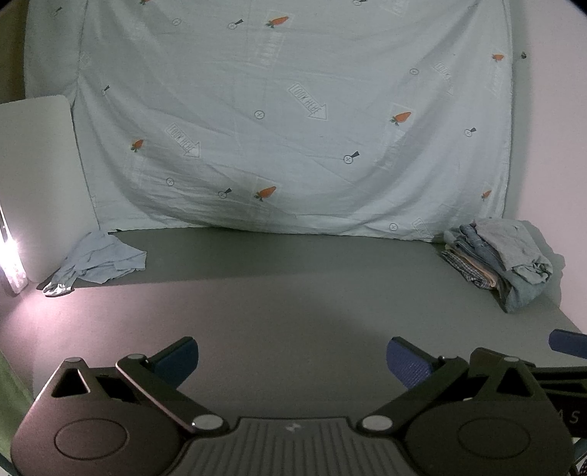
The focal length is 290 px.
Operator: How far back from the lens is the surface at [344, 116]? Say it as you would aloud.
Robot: Eighty-eight centimetres
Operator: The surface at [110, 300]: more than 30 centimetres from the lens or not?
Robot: Yes
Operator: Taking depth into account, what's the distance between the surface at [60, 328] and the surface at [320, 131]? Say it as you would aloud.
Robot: Ninety-three centimetres
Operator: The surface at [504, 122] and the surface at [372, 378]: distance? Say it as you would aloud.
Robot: One hundred sixteen centimetres
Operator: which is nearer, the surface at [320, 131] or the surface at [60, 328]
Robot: The surface at [60, 328]
